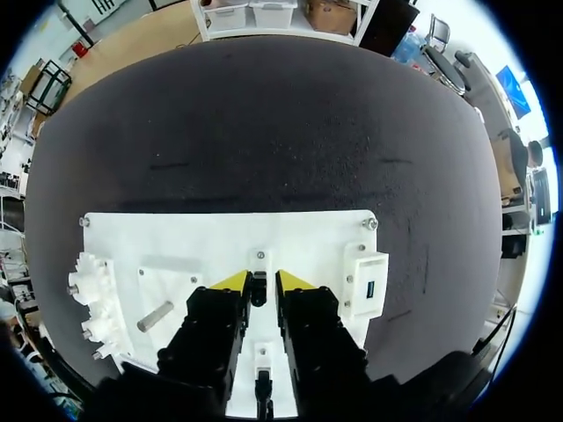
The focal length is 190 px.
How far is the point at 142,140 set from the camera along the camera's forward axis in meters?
0.14

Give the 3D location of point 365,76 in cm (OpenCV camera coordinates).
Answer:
(11.1, -15.3, 15.9)

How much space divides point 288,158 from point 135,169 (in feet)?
0.47

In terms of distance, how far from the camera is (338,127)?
0.490 feet

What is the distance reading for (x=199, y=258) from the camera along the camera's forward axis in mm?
128

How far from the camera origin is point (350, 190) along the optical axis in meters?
0.14

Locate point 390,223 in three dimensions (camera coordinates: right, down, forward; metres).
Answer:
(0.106, 0.016, 0.142)

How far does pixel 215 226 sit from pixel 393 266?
159 mm

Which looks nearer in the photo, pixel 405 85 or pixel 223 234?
pixel 223 234

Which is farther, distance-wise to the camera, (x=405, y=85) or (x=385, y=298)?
(x=405, y=85)

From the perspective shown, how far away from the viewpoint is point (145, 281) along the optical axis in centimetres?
11.9

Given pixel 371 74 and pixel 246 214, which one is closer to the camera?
pixel 246 214

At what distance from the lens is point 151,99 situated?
5.88 inches

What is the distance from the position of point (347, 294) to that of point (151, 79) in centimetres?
29.9

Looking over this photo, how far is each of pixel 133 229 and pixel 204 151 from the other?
3.65 inches

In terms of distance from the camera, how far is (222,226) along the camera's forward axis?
0.429 feet

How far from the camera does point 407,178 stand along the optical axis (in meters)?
0.15

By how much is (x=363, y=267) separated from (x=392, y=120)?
155mm

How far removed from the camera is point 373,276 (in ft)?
0.36

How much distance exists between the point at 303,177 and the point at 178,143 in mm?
113

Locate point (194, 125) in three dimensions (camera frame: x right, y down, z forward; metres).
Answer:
(-0.069, -0.072, 0.147)
